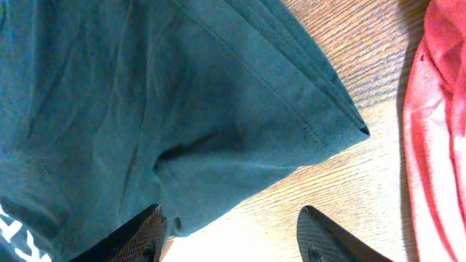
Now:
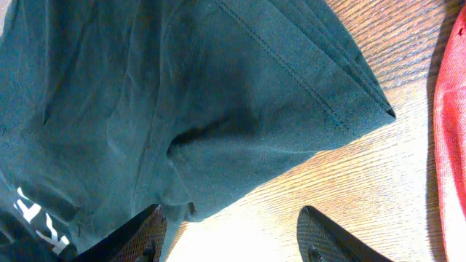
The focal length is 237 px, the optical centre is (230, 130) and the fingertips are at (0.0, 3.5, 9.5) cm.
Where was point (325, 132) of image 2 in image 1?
[305, 148]
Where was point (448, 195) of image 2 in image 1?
[419, 207]
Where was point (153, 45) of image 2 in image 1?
[140, 63]
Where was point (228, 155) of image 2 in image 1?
[214, 170]
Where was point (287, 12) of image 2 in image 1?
[268, 36]
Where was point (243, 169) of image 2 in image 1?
[229, 184]
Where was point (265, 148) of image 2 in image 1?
[249, 164]
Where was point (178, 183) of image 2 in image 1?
[165, 198]
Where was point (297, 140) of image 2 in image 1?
[279, 156]
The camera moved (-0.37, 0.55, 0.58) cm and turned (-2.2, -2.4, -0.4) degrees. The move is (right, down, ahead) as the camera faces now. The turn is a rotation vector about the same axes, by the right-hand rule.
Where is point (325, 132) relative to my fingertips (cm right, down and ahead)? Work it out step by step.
Same point in image 1: (305, 148)
Lens distortion: small
With the camera's turn undone = (305, 148) rotated by (2.2, 2.4, 0.4) degrees = (316, 140)
Shift in x = 316 - 325 = -9 px, too small to triangulate
Depth by eye ≈ 15.8 cm
Right of the camera = (x - centre x) * depth / focal length = (325 - 230) * 15.8 / 237 = 6.3 cm
Down from the camera = (y - centre y) * depth / focal length = (132 - 130) * 15.8 / 237 = 0.1 cm
From the fingertips = (right, down, depth) - fingertips = (6.3, 0.1, 15.8) - (0.0, 3.5, 9.5) = (6.3, -3.4, 6.3) cm
Between the fingers? no
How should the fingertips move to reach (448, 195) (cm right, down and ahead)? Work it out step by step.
Same point in image 1: (419, 207)
Lens distortion: small
With the camera's turn undone = (419, 207) rotated by (2.2, 2.4, 0.4) degrees = (433, 201)
Shift in x = 433 - 448 = -15 px
Pixels from centre = 433 - 230 = 203 px
Depth = (focal length * move right - pixels from centre * move ahead) / shift = (237 * (-0.37) - 203 * 0.58) / (-15) = (-87.69 - 117.74) / (-15) = -205.43 / (-15) = 13.7 cm
Right of the camera ≈ 12.8 cm
Down from the camera ≈ 3.8 cm
From the fingertips = (right, down, depth) - fingertips = (12.8, 3.8, 13.7) - (0.0, 3.5, 9.5) = (12.8, 0.3, 4.2) cm
Between the fingers? no
